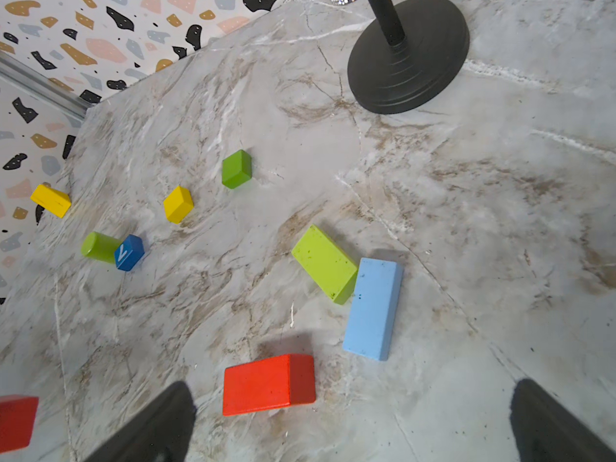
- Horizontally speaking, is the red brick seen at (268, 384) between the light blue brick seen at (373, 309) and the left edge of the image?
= yes
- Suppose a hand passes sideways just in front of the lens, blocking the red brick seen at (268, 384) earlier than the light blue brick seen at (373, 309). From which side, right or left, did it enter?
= left
